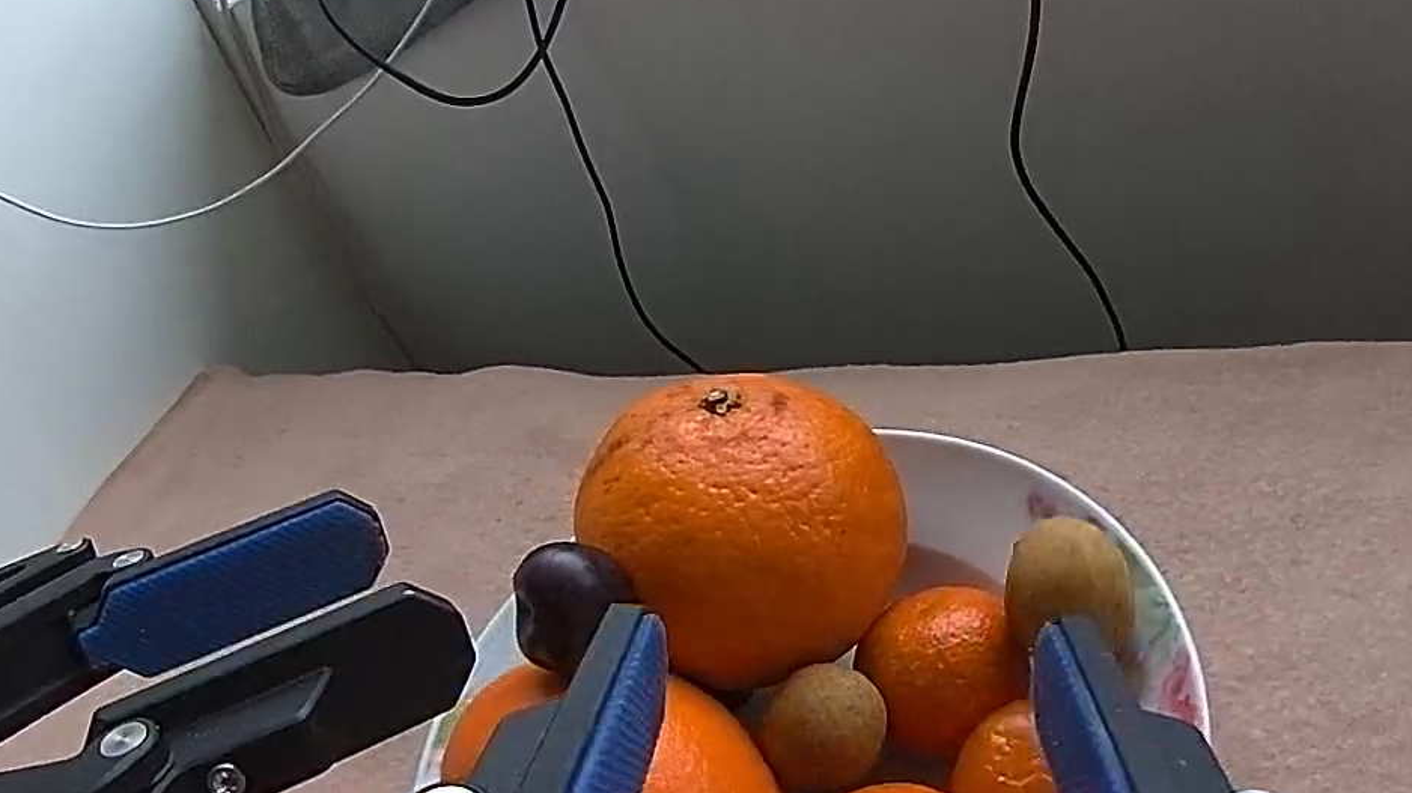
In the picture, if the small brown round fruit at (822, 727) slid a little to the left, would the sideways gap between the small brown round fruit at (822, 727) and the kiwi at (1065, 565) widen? Yes.
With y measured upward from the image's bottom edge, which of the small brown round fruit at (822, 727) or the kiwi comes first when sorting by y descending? The kiwi.
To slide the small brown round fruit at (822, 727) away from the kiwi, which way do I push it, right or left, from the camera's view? Left.
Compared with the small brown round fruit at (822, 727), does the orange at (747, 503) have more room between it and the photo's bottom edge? Yes.
